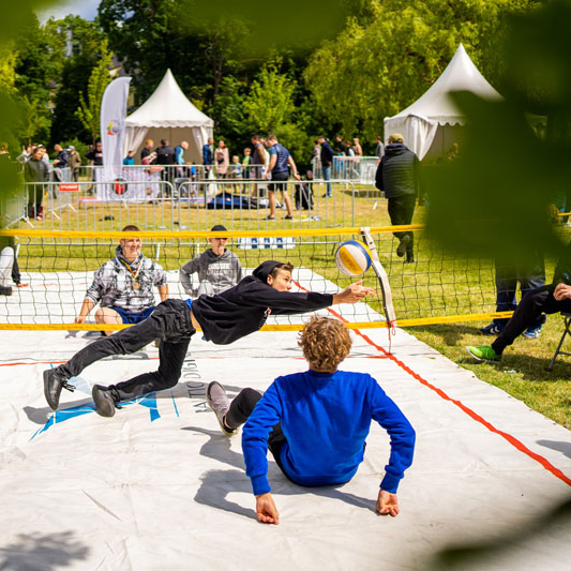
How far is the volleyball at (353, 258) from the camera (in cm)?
561.7
